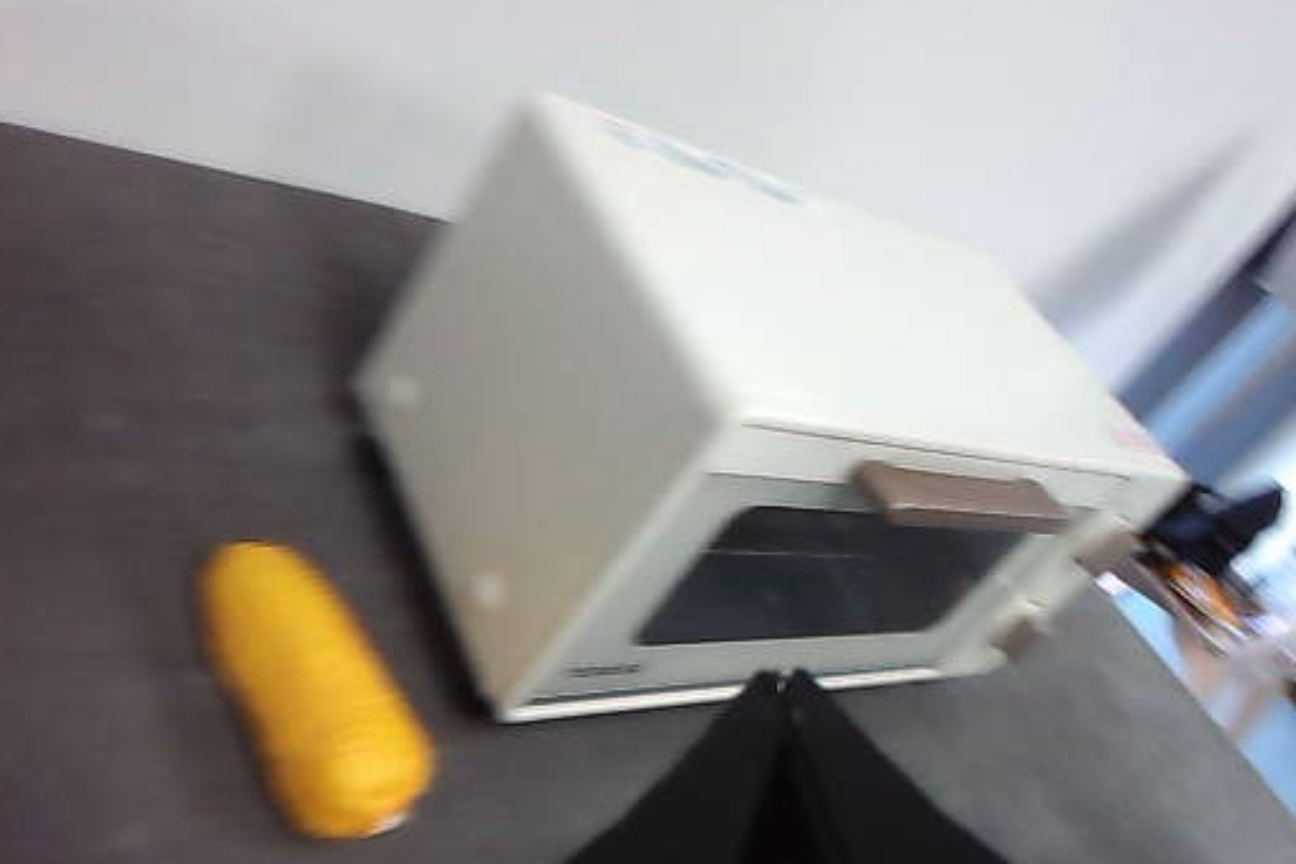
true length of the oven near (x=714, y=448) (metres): 0.41
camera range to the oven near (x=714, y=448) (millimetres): 408
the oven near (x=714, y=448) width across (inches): 11
